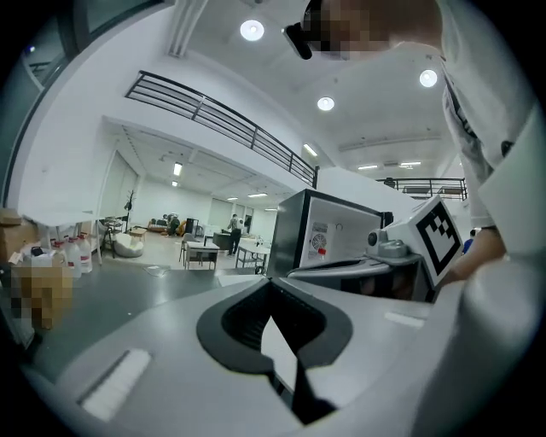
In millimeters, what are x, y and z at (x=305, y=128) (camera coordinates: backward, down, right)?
(-4672, -3633, 1516)

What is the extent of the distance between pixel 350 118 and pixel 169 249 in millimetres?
8465

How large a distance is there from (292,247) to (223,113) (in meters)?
3.509

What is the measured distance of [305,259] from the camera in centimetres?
62.2

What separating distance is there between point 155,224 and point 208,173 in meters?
4.458

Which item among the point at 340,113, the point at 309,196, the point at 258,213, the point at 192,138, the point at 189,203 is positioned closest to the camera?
the point at 309,196

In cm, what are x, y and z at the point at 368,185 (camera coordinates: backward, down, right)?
(-348.1, -95.6, 319.5)

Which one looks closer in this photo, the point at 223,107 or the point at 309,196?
the point at 309,196

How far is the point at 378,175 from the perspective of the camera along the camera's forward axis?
6.287 metres

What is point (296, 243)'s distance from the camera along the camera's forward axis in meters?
0.395

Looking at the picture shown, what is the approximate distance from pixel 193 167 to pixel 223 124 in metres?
1.812

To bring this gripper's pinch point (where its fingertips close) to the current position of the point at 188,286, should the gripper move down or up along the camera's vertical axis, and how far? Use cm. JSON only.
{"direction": "down", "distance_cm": 104.9}

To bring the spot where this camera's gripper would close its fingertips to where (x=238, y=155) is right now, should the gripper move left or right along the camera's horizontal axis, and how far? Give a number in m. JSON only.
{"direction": "left", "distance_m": 0.709}

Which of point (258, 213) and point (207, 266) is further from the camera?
point (258, 213)

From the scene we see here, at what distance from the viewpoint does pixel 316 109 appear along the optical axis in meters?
4.096

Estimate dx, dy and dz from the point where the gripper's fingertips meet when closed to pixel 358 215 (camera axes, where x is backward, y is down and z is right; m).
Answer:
(-0.386, -0.053, 0.381)

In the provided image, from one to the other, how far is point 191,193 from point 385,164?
11185 millimetres

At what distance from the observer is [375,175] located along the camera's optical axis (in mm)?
6387

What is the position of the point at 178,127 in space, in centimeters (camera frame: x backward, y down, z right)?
(-181.4, -163.0, -168.2)

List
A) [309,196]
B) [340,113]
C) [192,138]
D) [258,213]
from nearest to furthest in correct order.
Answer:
[309,196] < [192,138] < [340,113] < [258,213]

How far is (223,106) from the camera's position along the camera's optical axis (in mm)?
2462

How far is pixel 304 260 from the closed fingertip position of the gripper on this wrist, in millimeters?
568

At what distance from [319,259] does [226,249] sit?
509.1 cm

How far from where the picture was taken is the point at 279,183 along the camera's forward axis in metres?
3.679

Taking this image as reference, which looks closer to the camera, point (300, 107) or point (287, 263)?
point (287, 263)

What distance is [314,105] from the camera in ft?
12.833

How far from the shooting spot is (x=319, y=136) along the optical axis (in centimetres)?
526.5
